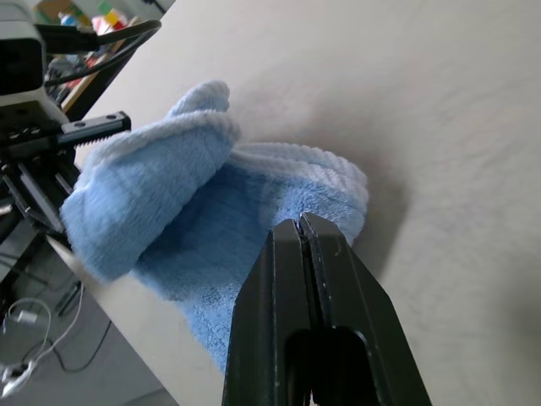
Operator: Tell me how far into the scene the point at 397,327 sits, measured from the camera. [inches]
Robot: 2.4 inches
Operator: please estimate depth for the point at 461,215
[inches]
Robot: 6.0 inches
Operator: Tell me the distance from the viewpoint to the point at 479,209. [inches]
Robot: 5.9 inches
